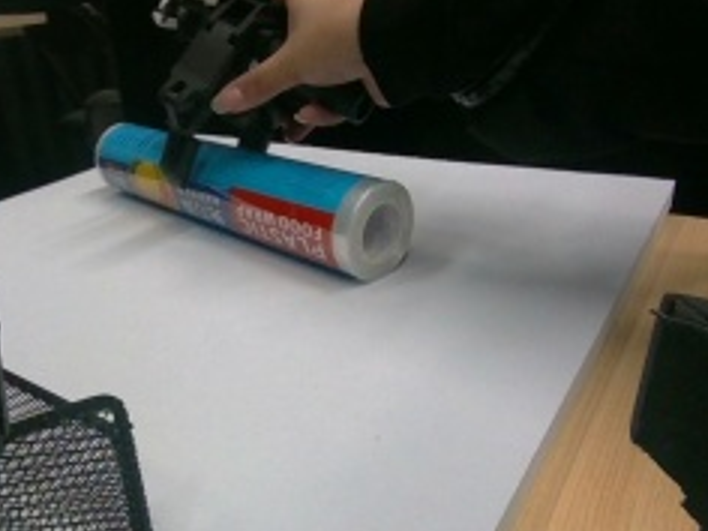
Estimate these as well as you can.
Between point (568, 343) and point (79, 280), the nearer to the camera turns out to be point (568, 343).
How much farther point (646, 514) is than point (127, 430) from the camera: six centimetres.
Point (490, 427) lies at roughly twenty-seven centimetres from the camera.
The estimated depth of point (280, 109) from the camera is forty-six centimetres.
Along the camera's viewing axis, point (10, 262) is forty-two centimetres out.
